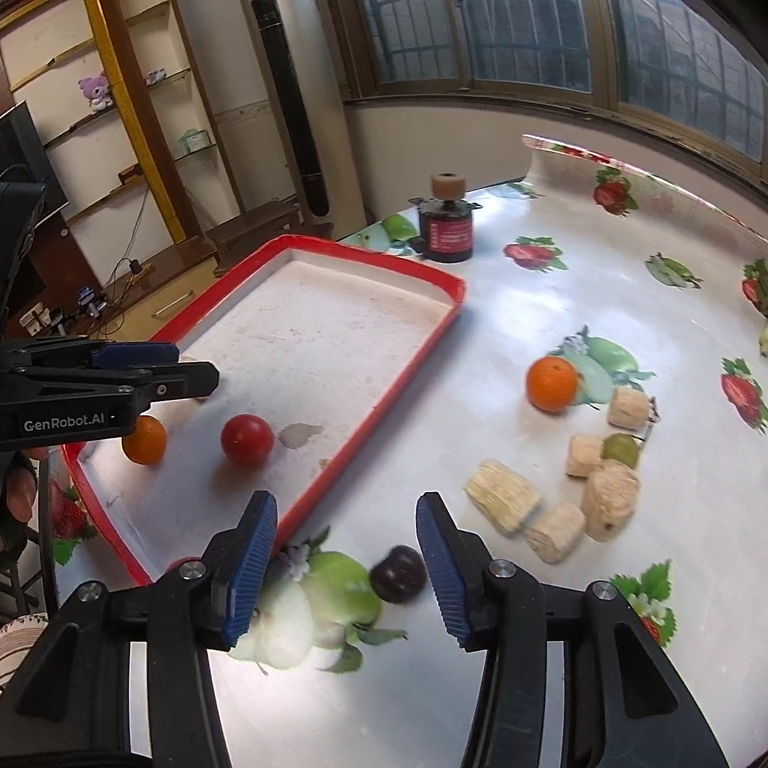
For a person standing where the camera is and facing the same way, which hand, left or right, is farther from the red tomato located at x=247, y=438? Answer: right
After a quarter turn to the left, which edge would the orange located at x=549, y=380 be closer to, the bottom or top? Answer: top
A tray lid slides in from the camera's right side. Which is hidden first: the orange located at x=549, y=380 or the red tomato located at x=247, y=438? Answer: the orange
